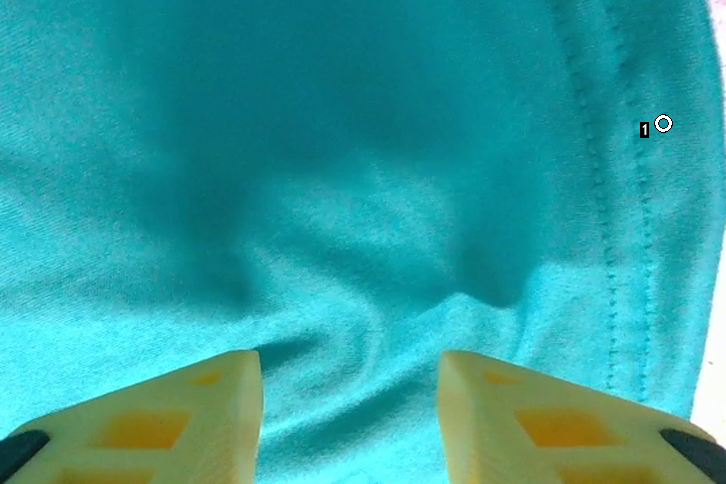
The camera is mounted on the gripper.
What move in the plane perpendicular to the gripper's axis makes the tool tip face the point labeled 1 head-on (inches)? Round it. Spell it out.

Two inches right, two inches up.

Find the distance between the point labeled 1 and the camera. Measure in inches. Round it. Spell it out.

Four inches.

